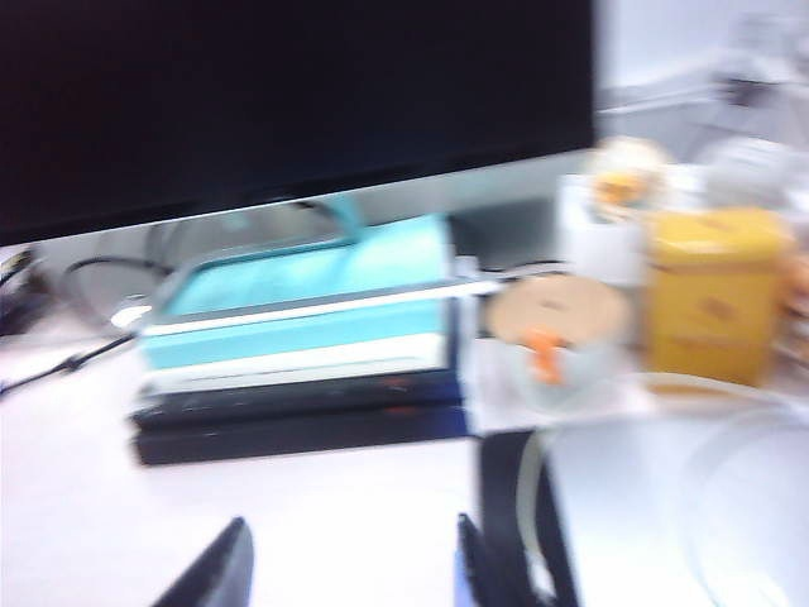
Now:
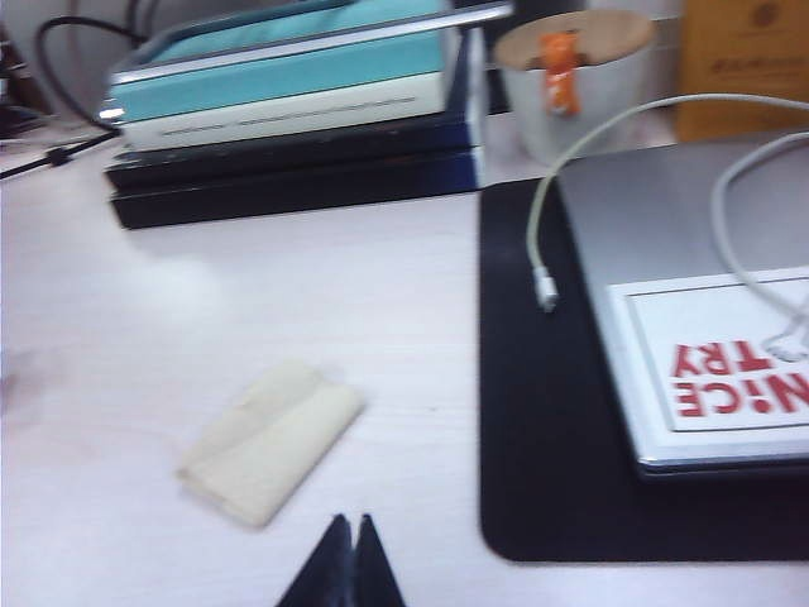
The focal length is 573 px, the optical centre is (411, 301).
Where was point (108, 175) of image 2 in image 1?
[131, 418]
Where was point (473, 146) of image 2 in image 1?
[467, 398]
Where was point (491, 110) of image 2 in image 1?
[478, 335]
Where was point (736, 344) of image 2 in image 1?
out of view
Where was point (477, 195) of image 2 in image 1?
[473, 443]
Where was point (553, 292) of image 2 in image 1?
[550, 590]
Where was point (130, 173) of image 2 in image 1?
[153, 418]
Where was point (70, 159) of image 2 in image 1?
[80, 367]
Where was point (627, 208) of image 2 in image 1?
[610, 492]
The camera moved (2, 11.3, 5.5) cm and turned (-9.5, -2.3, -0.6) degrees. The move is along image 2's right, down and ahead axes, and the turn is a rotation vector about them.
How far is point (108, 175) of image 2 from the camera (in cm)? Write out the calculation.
In image 1: (131, 418)
Lens distortion: small
With the camera's turn undone = (131, 418) rotated by (9.5, 2.3, 0.6) degrees = (163, 317)
Parallax in y = 317 - 175 = 142 px
Pixels from centre = 317 - 301 = 16 px
Depth = (focal length * move down - pixels from centre * move ahead) / parallax = (573 * 11.3 - 16 * 5.5) / 142 = (6474.9 - 88) / 142 = 6386.9 / 142 = 45.0 cm
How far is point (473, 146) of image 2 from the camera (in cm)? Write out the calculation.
In image 1: (467, 398)
Lens distortion: small
With the camera's turn undone = (467, 398) rotated by (9.5, 2.3, 0.6) degrees = (489, 303)
Parallax in y = 303 - 146 = 157 px
Pixels from centre = 303 - 301 = 2 px
Depth = (focal length * move down - pixels from centre * move ahead) / parallax = (573 * 11.3 - 2 * 5.5) / 157 = (6474.9 - 11) / 157 = 6463.9 / 157 = 41.2 cm
